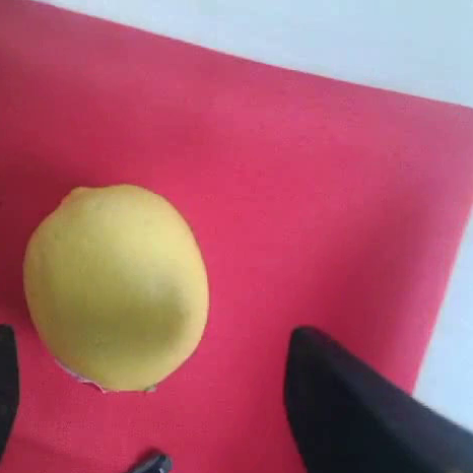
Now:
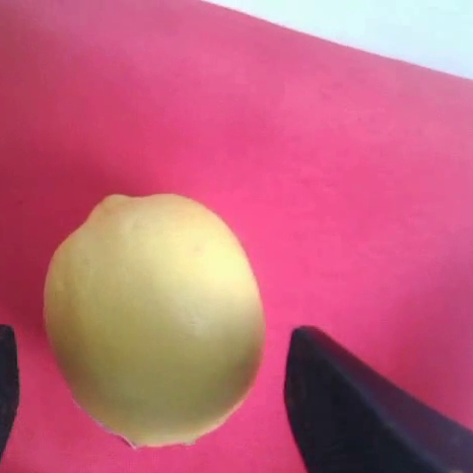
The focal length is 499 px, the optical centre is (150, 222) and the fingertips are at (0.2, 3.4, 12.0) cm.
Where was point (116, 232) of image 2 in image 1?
[80, 213]
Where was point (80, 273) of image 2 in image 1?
[53, 246]
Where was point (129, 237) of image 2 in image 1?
[91, 215]
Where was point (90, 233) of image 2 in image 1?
[59, 216]
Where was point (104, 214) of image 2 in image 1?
[70, 201]
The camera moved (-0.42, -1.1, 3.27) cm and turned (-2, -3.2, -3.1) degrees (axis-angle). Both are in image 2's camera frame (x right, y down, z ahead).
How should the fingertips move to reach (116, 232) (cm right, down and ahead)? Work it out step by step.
In image 1: (80, 213)
Lens distortion: small
Without the rotation = (80, 213) rotated by (2, 3.2, 3.1) degrees = (109, 193)
Shift in y = 193 − 232 = -39 px
Pixels from centre = 193 − 222 = -29 px
Depth = (focal length × move down − pixels from centre × move ahead) ÷ shift = (499 × (-1.1) − (-29) × 3.27) ÷ (-39) = (-548.9 − (-94.83)) ÷ (-39) = -454.07 ÷ (-39) = 11.6 cm
Right of the camera = (x − centre x) × depth ÷ focal length = (116 − 150) × 11.6 ÷ 499 = -0.8 cm
Down from the camera = (y − centre y) × depth ÷ focal length = (232 − 222) × 11.6 ÷ 499 = 0.2 cm
Offset = (right, down, depth) − fingertips = (-0.8, 0.2, 11.6) − (0.2, 3.4, 12.0) = (-1.0, -3.2, -0.4) cm
Would closing now pinch that exact spot? no
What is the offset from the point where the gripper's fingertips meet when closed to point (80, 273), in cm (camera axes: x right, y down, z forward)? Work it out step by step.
In image 1: (53, 246)
Lens distortion: small
Without the rotation = (53, 246) rotated by (2, 3.2, 3.1) degrees = (81, 224)
Shift in y = 224 − 273 = -49 px
Pixels from centre = 224 − 222 = 2 px
Depth = (focal length × move down − pixels from centre × move ahead) ÷ shift = (499 × (-1.1) − 2 × 3.27) ÷ (-49) = (-548.9 − 6.54) ÷ (-49) = -555.44 ÷ (-49) = 11.3 cm
Right of the camera = (x − centre x) × depth ÷ focal length = (80 − 150) × 11.3 ÷ 499 = -1.6 cm
Down from the camera = (y − centre y) × depth ÷ focal length = (273 − 222) × 11.3 ÷ 499 = 1.2 cm
Offset = (right, down, depth) − fingertips = (-1.6, 1.2, 11.3) − (0.2, 3.4, 12.0) = (-1.8, -2.2, -0.7) cm
Would closing now pinch that exact spot? no
